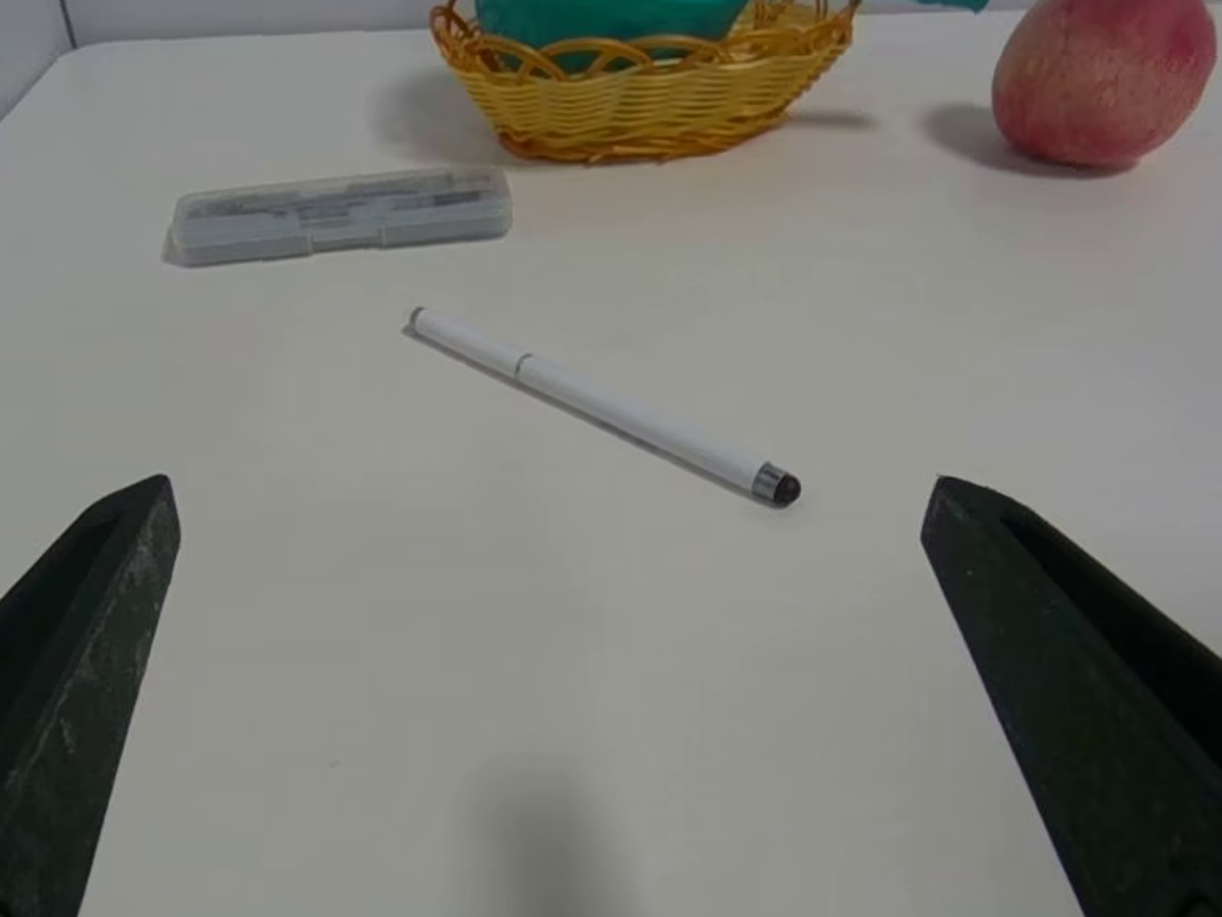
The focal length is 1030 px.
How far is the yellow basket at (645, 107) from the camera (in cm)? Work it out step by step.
Physical span ~ 14.9 cm
Edges: (451, 69), (813, 83)
Span in the image = sqrt((813 - 451)**2 + (83 - 69)**2) = 362 px
Distance from the camera = focal length * physical span / span in the image = 1030 * 14.9 / 362 = 42.4 cm
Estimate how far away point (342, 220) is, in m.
0.384
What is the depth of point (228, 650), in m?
0.244
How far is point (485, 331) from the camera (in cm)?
33.0
